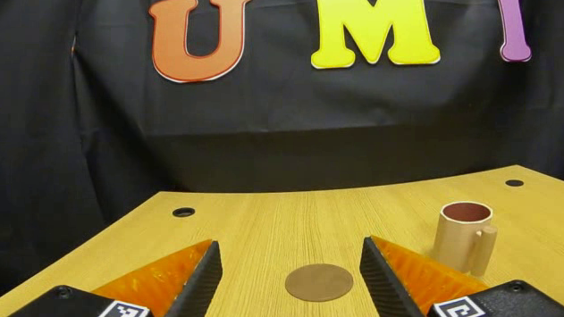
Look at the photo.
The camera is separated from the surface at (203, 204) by 0.650 m.
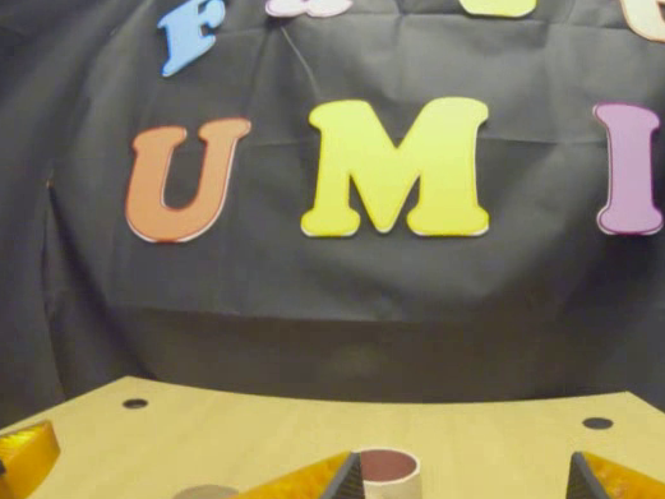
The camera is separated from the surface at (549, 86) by 0.682 m.
